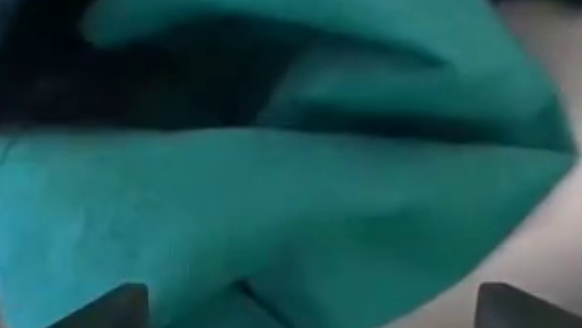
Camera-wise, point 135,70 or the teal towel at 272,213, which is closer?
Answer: the teal towel at 272,213
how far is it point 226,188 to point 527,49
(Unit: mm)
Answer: 128 mm
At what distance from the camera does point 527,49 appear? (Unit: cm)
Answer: 21.8 cm
